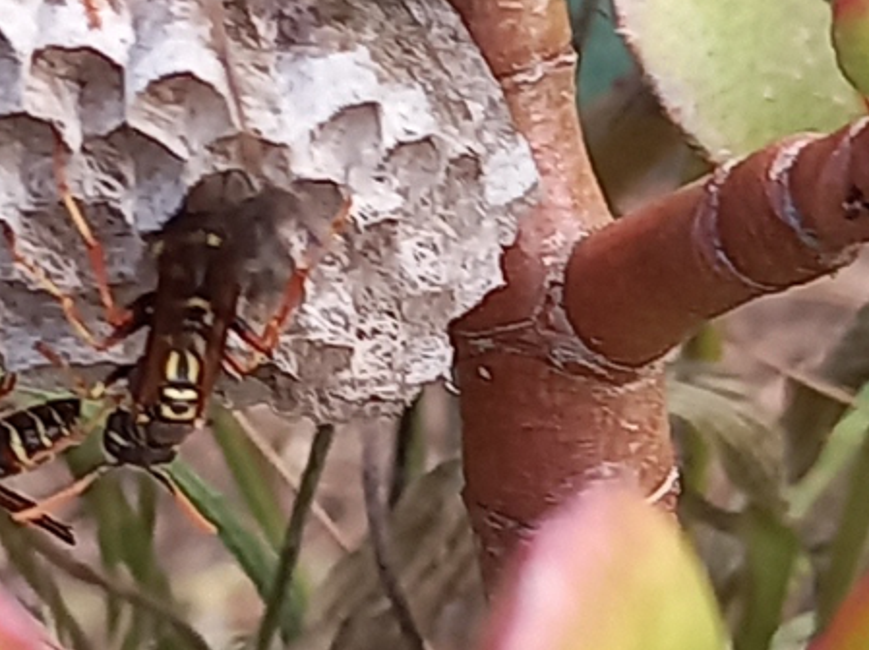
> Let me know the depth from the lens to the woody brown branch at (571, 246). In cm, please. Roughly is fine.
23 centimeters
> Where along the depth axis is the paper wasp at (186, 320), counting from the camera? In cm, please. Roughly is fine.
21 centimeters
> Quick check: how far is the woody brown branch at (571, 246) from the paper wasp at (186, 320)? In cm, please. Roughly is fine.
4 centimeters
